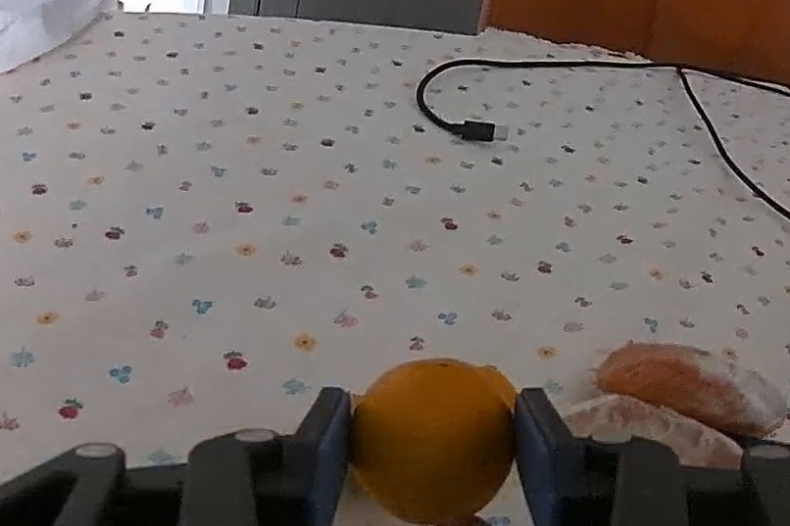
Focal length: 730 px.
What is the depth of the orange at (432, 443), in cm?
14.6
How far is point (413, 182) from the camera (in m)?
0.34
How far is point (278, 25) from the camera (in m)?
0.46
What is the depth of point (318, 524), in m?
0.10
